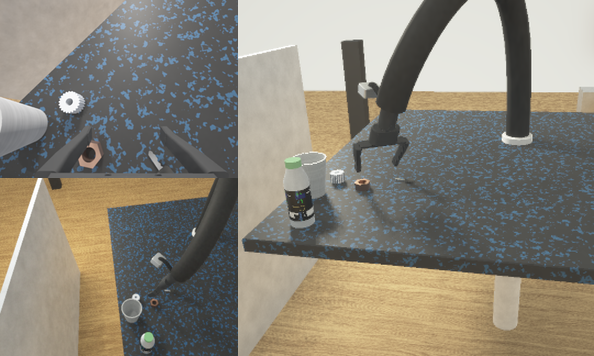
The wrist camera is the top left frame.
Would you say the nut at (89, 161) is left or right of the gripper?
left

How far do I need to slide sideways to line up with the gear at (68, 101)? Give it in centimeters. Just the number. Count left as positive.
9.1

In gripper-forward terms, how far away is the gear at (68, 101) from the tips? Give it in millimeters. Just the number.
42

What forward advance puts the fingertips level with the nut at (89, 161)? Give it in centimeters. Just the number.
0.6

